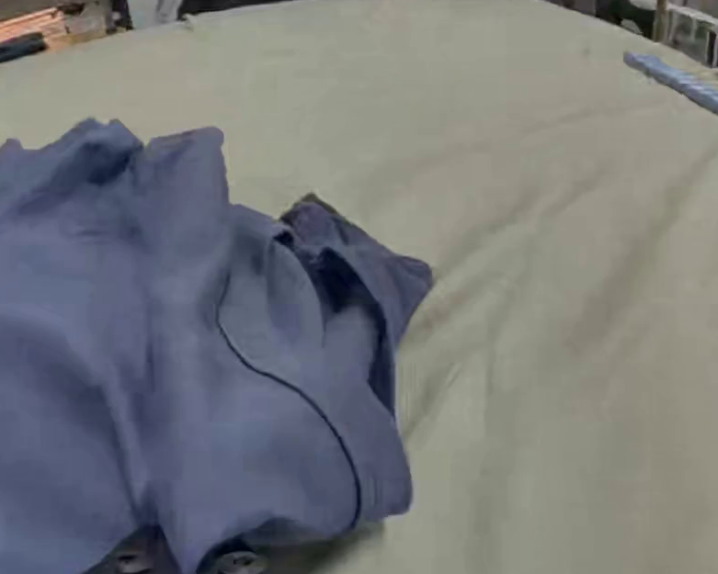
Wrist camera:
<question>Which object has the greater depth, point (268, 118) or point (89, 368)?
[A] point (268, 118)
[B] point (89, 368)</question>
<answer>A</answer>
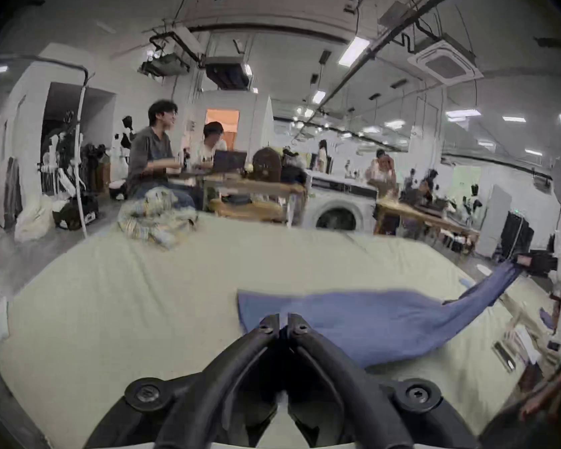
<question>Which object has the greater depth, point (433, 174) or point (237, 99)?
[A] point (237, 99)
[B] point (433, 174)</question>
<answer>A</answer>
